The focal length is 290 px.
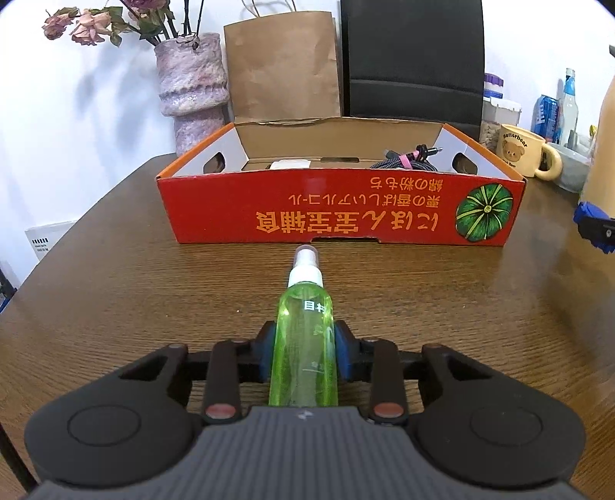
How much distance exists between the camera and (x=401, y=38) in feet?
1.165

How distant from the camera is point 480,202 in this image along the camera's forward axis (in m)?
0.208

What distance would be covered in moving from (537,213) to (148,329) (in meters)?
0.450

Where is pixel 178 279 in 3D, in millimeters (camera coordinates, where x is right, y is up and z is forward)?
(-107, -19, 224)

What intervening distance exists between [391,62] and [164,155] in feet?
1.655

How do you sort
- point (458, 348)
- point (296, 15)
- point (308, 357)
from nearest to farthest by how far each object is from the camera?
point (308, 357), point (458, 348), point (296, 15)

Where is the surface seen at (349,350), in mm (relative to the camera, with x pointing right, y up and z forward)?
(17, -36, 106)

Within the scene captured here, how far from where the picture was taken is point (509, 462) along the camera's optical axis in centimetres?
3.4

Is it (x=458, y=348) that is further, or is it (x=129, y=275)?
(x=129, y=275)

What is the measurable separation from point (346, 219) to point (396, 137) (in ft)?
0.793

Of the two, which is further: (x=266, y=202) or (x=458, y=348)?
(x=266, y=202)

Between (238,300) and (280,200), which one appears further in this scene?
(280,200)

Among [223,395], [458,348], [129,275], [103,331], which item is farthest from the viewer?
[129,275]

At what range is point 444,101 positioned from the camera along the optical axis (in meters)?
0.411

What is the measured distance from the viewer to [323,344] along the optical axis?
0.120 m

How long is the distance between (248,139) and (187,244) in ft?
0.746

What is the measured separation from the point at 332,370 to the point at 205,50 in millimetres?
518

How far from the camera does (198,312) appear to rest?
0.635 feet

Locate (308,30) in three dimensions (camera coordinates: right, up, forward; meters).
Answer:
(0.004, 0.403, 0.394)

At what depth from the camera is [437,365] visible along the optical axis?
7.9cm

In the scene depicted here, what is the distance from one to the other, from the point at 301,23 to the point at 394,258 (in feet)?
1.485

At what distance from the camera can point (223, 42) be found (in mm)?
441

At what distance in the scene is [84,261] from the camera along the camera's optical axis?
255 mm
